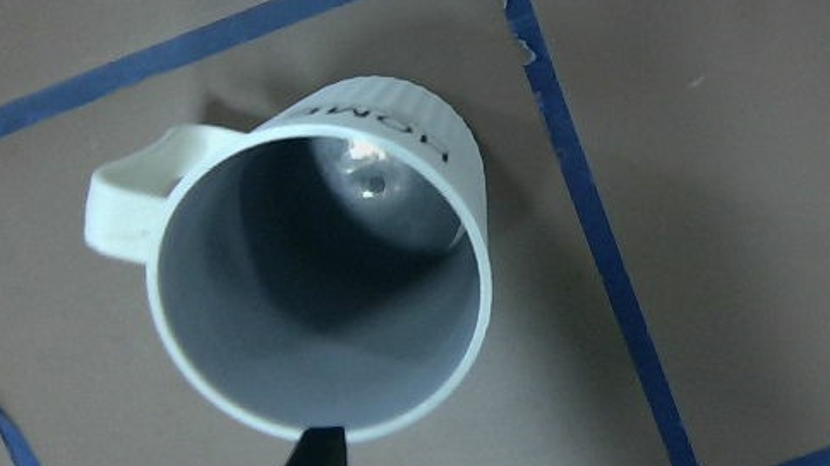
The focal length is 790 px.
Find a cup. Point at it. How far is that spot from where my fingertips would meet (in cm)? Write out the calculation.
Where the fingertips would meet: pixel (583, 446), depth ≈ 16.0 cm
Cup: pixel (309, 245), depth ≈ 25.3 cm
Ahead = object depth - fingertip depth = 25.3 - 16.0 = 9.3 cm
Right of the fingertips ≈ -8.1 cm
Down from the fingertips ≈ -3.0 cm
Distance = √(ahead² + right² + down²) = √(9.3² + (-8.1)² + (-3.0)²) = 12.7 cm
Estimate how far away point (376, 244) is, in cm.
25.9
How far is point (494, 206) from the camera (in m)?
0.256
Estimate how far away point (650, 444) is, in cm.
28.2
